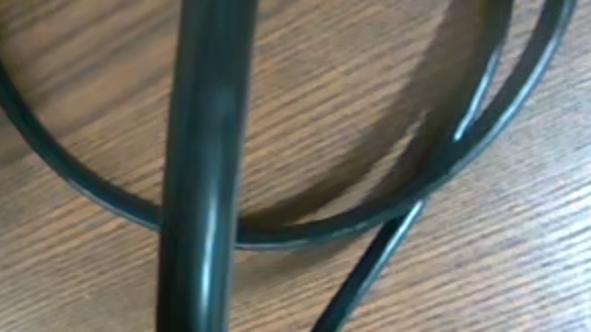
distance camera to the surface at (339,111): 160 mm
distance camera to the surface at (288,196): 165 mm
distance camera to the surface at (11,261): 171 mm
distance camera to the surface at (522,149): 162 mm
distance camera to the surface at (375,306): 172 mm
